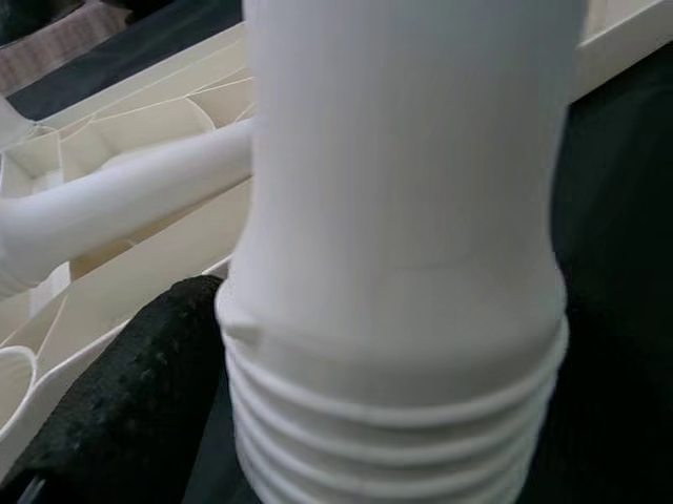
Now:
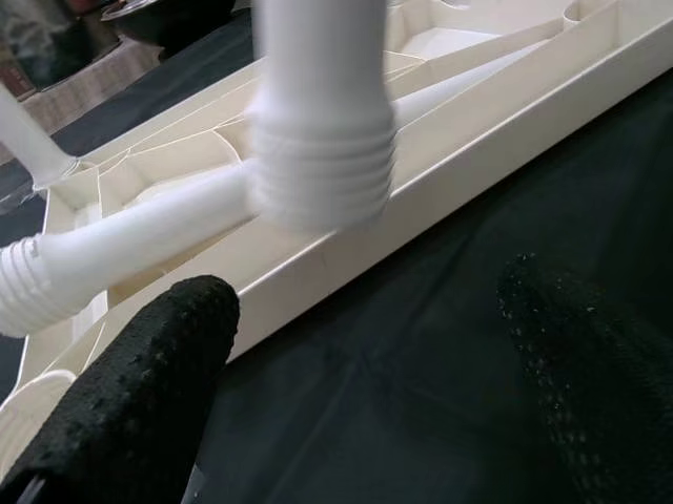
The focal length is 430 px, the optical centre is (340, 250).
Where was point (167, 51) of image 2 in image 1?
[135, 15]
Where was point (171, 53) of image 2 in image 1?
[140, 16]
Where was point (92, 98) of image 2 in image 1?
[51, 60]
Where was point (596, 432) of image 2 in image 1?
on the gripper
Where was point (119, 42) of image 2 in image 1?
[81, 2]
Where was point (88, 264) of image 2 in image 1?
[49, 233]
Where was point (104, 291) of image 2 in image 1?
[66, 263]
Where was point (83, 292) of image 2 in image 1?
[43, 264]
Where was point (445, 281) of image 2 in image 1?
hidden
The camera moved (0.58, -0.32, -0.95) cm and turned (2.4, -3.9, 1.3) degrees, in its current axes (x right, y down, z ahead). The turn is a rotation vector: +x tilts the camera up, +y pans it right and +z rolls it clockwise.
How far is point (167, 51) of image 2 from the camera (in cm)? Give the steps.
Same point in image 1: (135, 15)
Lens distortion: small
Without the rotation = (135, 15) rotated by (-2.4, 3.9, -1.3) degrees = (169, 48)
Disparity in y = 48 - 51 = -3 px, too small to triangulate
Depth by eye ≈ 98.3 cm
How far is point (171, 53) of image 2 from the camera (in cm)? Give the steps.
Same point in image 1: (140, 16)
Lens distortion: small
Without the rotation = (140, 16) rotated by (-2.4, 3.9, -1.3) degrees = (174, 49)
Disparity in y = 49 - 53 = -4 px, too small to triangulate
Depth by eye ≈ 98.3 cm
